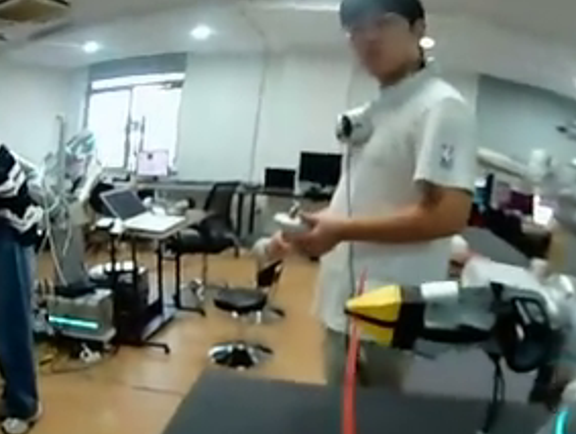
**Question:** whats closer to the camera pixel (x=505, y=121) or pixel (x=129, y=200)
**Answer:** Pixel (x=129, y=200).

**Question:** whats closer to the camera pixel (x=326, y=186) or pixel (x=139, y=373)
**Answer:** Pixel (x=139, y=373).

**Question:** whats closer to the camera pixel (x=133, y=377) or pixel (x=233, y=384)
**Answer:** Pixel (x=233, y=384).

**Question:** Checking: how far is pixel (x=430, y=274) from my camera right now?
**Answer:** 2.9ft.

